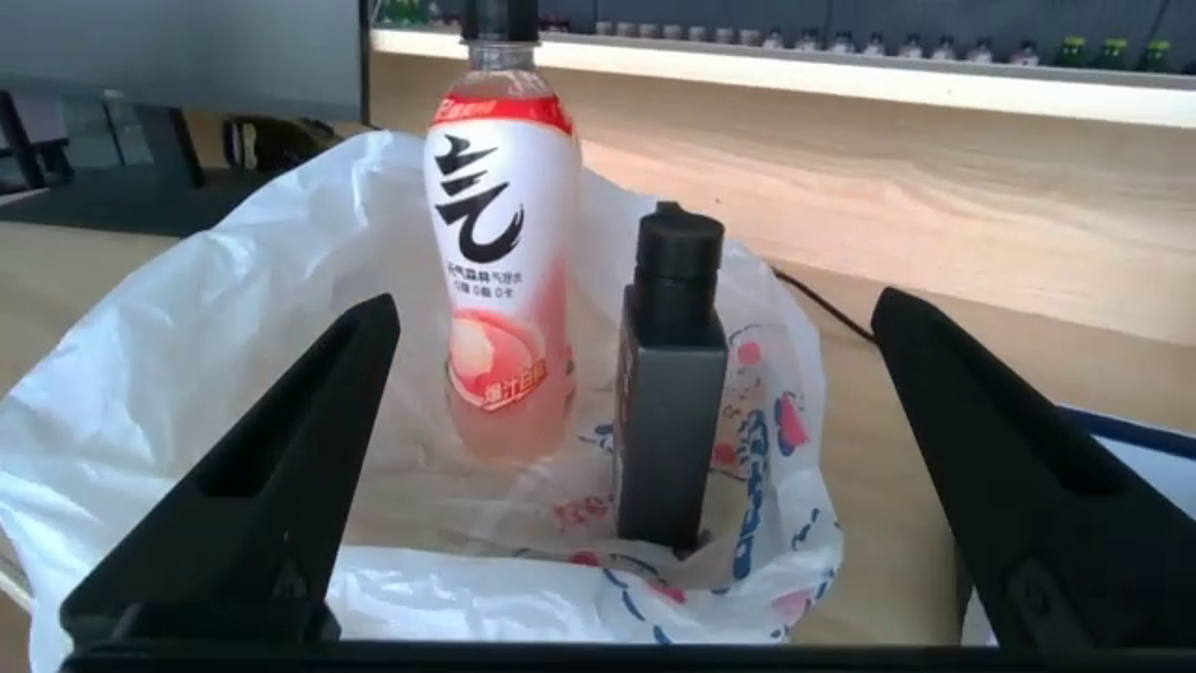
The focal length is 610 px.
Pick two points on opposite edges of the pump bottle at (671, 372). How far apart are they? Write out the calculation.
Physical size: about 14.3 cm
Edges: (658, 543), (684, 209)
Size in pixels = sqrt((684 - 658)^2 + (543 - 209)^2) = 335 px
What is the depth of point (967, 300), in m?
0.487
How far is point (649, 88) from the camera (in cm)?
55.0
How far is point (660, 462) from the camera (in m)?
0.250
